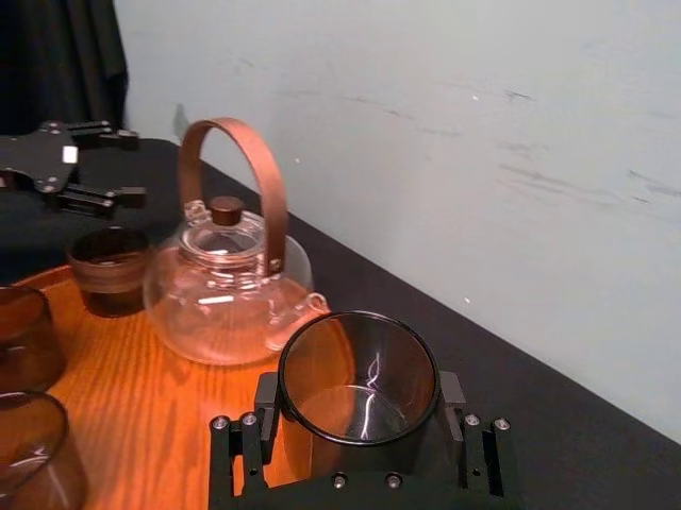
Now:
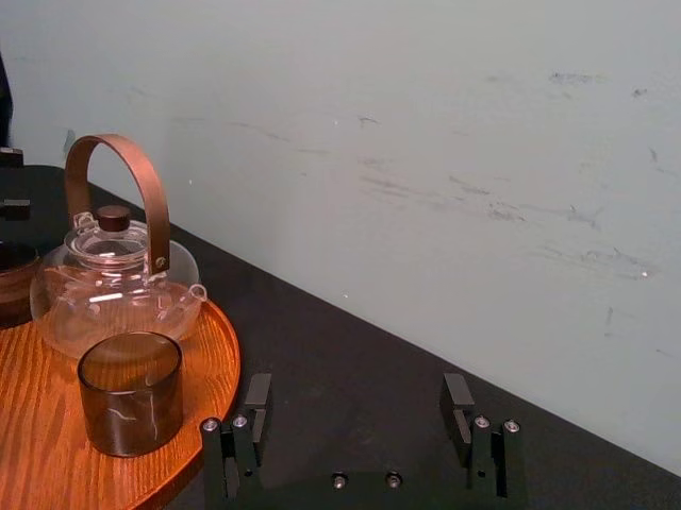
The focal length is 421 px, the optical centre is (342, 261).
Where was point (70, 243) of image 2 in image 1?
[182, 236]
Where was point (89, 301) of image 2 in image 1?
[200, 302]
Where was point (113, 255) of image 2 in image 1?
[225, 253]
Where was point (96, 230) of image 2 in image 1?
[208, 221]
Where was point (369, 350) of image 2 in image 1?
[498, 370]
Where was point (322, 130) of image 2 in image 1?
[457, 107]
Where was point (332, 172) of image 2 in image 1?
[464, 158]
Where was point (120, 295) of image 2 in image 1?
[232, 298]
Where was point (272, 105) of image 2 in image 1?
[396, 77]
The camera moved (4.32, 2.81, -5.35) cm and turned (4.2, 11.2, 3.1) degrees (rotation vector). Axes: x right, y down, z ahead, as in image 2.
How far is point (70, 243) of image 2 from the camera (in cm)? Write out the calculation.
Match in image 1: (182, 236)
Lens distortion: small
With the camera's turn undone = (182, 236) rotated by (-4.2, -11.2, -3.1) degrees = (79, 278)
Shift in y = 278 − 243 = 35 px
Pixels from centre = 278 − 261 = 17 px
Depth = (focal length × move down − pixels from centre × move ahead) / shift = (421 × 2.81 − 17 × (-5.35)) / 35 = (1183.01 − (-90.95)) / 35 = 1273.96 / 35 = 36.4 cm
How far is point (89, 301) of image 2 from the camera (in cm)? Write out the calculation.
Match in image 1: (200, 302)
Lens distortion: small
With the camera's turn undone = (200, 302) rotated by (-4.2, -11.2, -3.1) degrees = (102, 350)
Shift in y = 350 − 301 = 49 px
Pixels from centre = 350 − 261 = 89 px
Depth = (focal length × move down − pixels from centre × move ahead) / shift = (421 × 2.81 − 89 × (-5.35)) / 49 = (1183.01 − (-476.15)) / 49 = 1659.16 / 49 = 33.9 cm
